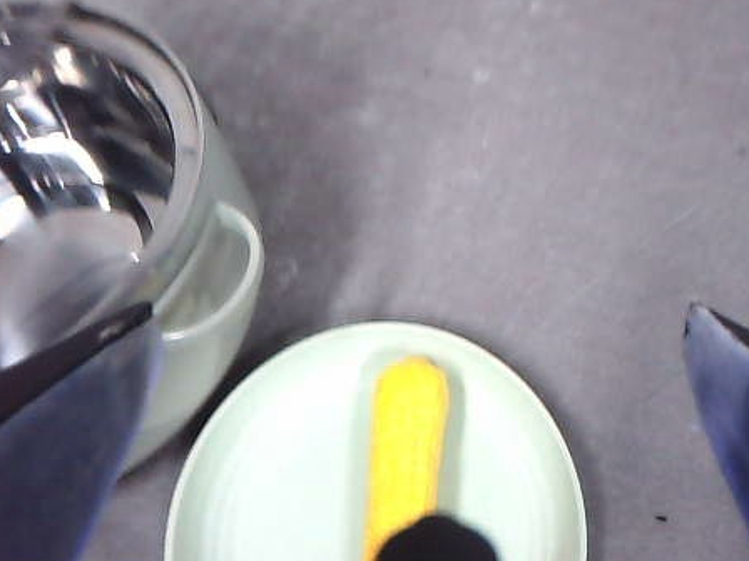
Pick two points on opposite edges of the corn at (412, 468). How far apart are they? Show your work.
True size ≈ 3.5 cm
Opposite edges: (368, 465), (440, 470)
Apparent size = √((440 - 368)² + (470 - 465)²) = 72 px
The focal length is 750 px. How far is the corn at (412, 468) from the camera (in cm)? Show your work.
Distance = focal length × true size / apparent size = 750 × 3.5 / 72 = 36.5 cm
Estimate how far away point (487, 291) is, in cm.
45.2
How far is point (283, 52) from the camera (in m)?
0.572
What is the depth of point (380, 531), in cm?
34.4
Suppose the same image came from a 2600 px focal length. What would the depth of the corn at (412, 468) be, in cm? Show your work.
Distance = focal length × true size / apparent size = 2600 × 3.5 / 72 = 126.4 cm
